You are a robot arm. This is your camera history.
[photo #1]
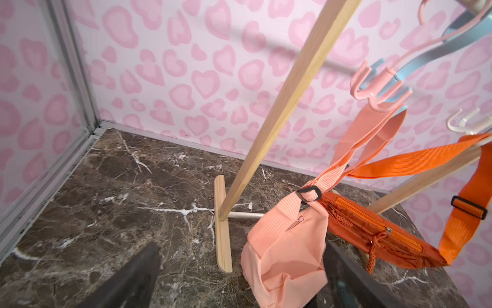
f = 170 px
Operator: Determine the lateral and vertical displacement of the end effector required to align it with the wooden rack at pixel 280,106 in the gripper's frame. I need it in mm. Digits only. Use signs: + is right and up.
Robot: (47, 41)
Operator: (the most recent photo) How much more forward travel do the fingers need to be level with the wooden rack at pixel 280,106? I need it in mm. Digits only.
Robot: 146
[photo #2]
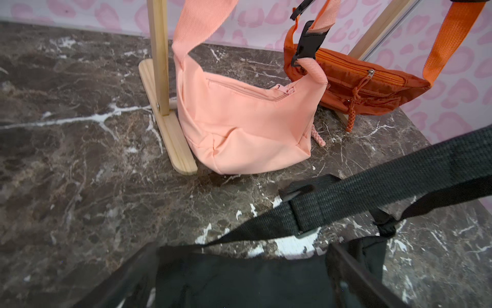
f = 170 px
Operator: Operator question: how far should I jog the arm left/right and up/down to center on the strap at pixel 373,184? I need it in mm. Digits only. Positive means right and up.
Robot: (91, 18)
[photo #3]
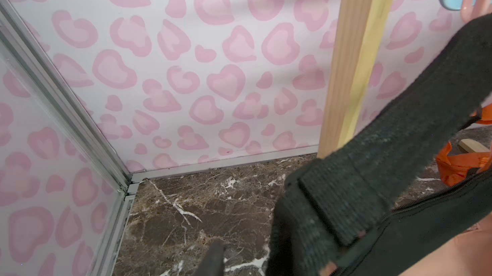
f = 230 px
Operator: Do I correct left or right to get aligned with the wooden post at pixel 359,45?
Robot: right
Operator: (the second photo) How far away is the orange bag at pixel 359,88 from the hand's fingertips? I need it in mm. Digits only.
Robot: 435
